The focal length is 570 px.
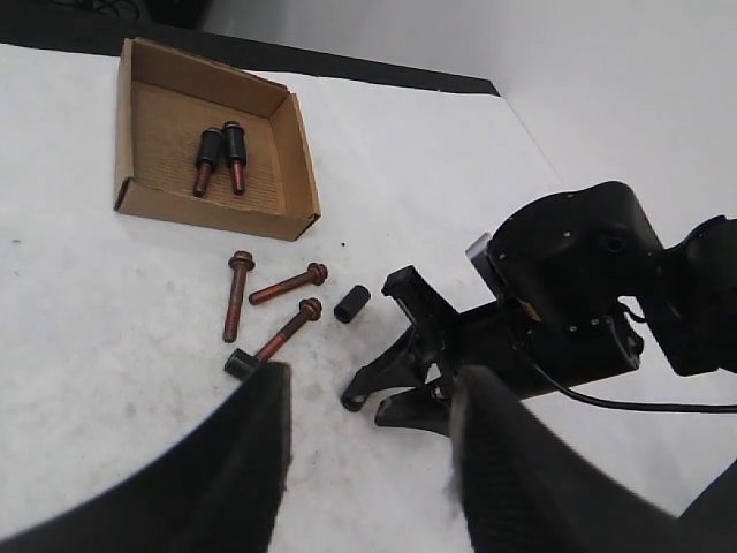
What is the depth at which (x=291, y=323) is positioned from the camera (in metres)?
0.437

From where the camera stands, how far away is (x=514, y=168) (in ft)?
2.619

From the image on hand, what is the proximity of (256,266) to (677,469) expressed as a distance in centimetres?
49.8

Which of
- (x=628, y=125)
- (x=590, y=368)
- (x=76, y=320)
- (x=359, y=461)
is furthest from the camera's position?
(x=628, y=125)

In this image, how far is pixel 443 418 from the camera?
0.383 metres

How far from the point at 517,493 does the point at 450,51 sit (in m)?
0.985

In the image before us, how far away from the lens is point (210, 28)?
159.7 cm

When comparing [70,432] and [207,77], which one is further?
[207,77]

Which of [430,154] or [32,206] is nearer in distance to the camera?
[32,206]

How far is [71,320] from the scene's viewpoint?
362 millimetres

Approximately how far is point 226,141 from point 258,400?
439 millimetres

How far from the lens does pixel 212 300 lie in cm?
42.3

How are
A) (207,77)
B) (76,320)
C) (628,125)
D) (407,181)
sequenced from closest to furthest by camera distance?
(76,320) → (207,77) → (407,181) → (628,125)

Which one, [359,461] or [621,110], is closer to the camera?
[359,461]

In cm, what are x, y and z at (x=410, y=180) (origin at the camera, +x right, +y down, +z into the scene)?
(4.7, -8.1, 64.7)

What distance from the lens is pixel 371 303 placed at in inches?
19.99

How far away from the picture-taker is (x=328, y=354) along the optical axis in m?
0.453

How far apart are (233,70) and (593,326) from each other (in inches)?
14.93

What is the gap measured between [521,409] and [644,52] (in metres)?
0.774

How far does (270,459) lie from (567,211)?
24.4 cm

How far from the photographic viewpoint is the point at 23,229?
378 mm

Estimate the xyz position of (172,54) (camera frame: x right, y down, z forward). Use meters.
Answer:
(-0.168, -0.168, 0.488)

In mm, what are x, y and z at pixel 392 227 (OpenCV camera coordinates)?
(23, -25, 583)
